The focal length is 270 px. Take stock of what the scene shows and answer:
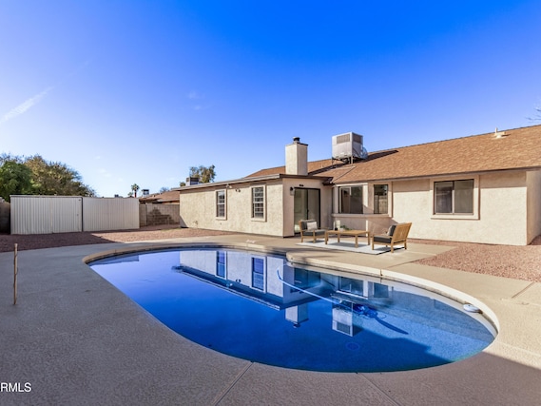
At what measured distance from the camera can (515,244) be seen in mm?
10565

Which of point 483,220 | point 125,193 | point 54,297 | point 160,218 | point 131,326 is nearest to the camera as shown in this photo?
point 131,326

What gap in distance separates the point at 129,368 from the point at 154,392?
57 centimetres

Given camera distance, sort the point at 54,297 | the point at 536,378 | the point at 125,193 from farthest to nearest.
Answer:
1. the point at 125,193
2. the point at 54,297
3. the point at 536,378

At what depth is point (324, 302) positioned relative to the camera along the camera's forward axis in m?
6.10

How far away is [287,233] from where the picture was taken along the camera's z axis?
1451 cm

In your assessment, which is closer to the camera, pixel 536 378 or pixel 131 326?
pixel 536 378

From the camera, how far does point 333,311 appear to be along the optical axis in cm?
563

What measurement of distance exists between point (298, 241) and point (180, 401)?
10.7 meters

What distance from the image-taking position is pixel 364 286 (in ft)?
22.4

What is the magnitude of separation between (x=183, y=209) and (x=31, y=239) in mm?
9572

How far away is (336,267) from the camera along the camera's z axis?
26.3 ft

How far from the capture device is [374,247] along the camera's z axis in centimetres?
1061

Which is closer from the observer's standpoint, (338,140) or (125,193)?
(338,140)

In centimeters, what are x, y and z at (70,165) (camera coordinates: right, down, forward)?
(-2592, -480, 3520)

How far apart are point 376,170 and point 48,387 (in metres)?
15.3

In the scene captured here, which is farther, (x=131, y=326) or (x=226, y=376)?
(x=131, y=326)

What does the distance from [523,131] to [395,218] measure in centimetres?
714

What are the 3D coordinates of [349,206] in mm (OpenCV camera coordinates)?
(4485, 222, 15578)

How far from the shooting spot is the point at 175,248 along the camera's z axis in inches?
476

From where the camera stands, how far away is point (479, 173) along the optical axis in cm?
1128

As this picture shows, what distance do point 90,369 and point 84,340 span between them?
80 cm

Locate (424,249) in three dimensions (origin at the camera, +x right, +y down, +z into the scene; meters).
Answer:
(5.72, 1.73, 10.22)
